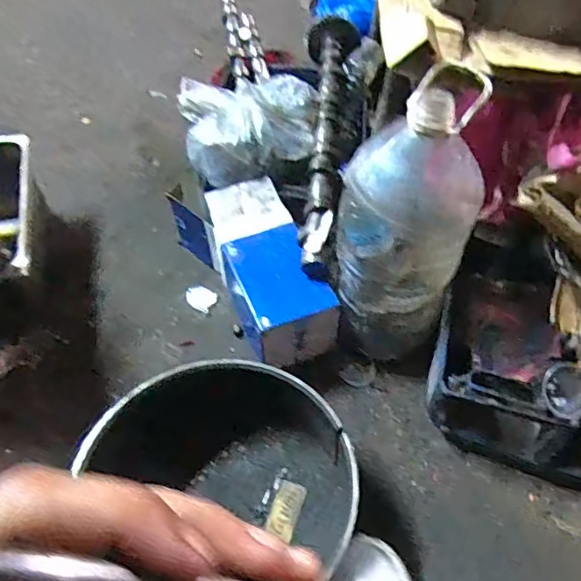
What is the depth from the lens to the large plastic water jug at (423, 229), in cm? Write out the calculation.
Edge pixels: (463, 65), (352, 348)
Actual size across the view ≈ 39.7 cm
Size in pixels = √((463 − 352)² + (348 − 65)²) = 304 px
Focal length ≈ 550 px
Depth = focal length × actual size / size in pixels = 550 × 39.7 / 304 = 71.8 cm
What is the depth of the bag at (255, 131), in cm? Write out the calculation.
Edge pixels: (178, 109), (317, 109)
Actual size across the view ≈ 23.0 cm
Size in pixels = 317 − 178 = 139 px
Depth = focal length × actual size / size in pixels = 550 × 23.0 / 139 = 91.0 cm
